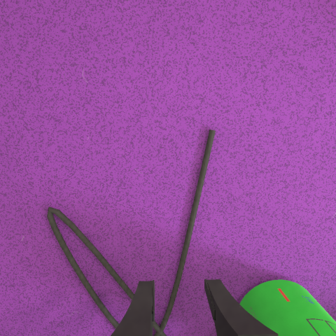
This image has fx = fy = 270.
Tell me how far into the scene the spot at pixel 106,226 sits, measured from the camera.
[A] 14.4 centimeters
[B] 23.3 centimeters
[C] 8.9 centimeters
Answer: [B] 23.3 centimeters
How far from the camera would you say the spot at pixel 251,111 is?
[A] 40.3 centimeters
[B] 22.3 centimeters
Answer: [B] 22.3 centimeters
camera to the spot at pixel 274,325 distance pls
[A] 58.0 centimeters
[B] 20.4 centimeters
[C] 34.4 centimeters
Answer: [B] 20.4 centimeters
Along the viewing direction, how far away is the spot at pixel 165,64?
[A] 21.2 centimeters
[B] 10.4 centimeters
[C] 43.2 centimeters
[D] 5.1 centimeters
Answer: [A] 21.2 centimeters
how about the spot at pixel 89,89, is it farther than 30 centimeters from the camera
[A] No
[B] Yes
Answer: [A] No
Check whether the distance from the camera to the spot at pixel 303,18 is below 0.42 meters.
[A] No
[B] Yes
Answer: [B] Yes
